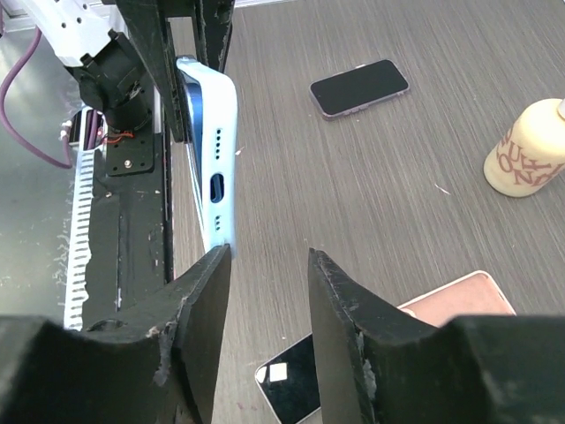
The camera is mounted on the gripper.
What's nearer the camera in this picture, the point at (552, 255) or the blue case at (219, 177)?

The blue case at (219, 177)

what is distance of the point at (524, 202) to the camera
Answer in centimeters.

51.7 centimeters

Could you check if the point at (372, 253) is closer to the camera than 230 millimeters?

No

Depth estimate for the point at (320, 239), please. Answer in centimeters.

50.4 centimeters

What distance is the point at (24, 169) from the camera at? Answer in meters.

0.561 meters

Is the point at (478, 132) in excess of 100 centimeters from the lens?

No

